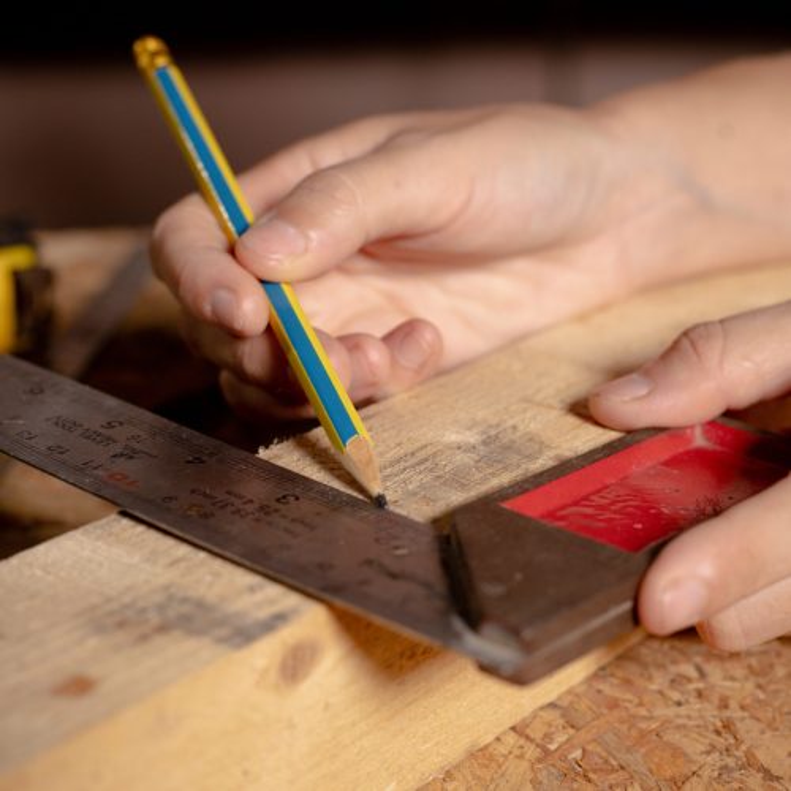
Q1. Hey, which is nearer the camera, the surface at (26, 606) or the surface at (769, 372)?
A1. the surface at (26, 606)

Q2. How much distance separates the camera from the yellow and blue striped pencil located at (277, 293) in millimetres?
A2. 534 mm

Q3. How far do you reckon the yellow and blue striped pencil located at (277, 293) is from the surface at (26, 606) in millimetres?
A3. 140 mm

Q4. Say which is nearer to the lens: the surface at (146, 584) or the surface at (467, 301).
A4. the surface at (146, 584)

